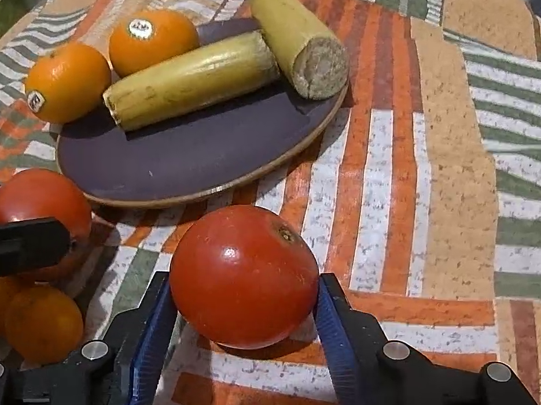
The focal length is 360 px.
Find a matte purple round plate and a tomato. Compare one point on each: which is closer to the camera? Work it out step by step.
Matte purple round plate: pixel (218, 148), depth ~ 19.5 cm
Tomato: pixel (244, 276), depth ~ 9.7 cm
Depths: 9.7 < 19.5
Closer to the camera: tomato
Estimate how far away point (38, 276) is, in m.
0.136
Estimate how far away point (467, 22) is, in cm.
27.7
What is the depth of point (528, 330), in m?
0.103
